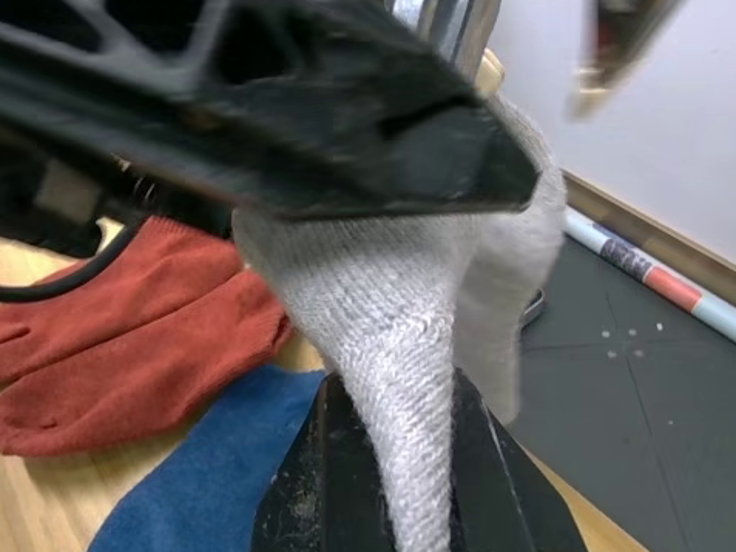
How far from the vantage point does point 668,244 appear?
1091 millimetres

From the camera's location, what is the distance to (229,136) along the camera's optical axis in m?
0.066

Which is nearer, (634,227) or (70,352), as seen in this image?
(70,352)

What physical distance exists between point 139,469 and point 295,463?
0.875 feet

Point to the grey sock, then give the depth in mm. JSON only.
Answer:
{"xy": [405, 329], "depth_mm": 70}

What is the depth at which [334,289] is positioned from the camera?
2.88 inches

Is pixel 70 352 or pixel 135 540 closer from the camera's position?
pixel 135 540

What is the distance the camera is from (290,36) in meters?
0.070

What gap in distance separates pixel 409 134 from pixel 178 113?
26mm

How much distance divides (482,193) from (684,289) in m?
1.114

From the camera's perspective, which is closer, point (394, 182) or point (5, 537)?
point (394, 182)

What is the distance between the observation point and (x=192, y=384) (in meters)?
0.320

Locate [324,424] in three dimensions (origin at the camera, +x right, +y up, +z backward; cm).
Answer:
(-0.5, -1.7, -6.8)

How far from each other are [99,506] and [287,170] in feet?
0.918

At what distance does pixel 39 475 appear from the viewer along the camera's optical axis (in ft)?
0.986

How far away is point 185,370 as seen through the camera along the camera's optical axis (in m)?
0.322

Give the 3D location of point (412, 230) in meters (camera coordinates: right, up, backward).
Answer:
(0.006, 0.006, -0.076)

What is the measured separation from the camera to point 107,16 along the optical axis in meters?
0.069
